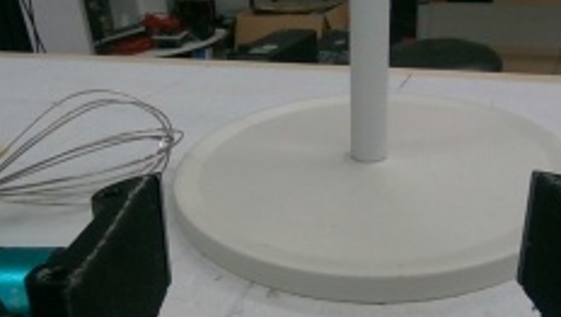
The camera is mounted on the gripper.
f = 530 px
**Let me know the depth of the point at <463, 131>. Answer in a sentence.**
The point at <463, 131> has a depth from the camera of 29.9 centimeters.

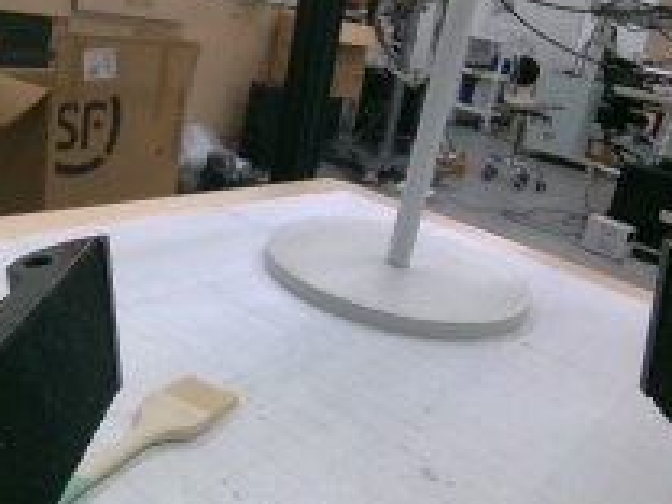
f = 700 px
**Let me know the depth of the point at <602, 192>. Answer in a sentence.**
The point at <602, 192> has a depth from the camera of 388.2 centimeters.

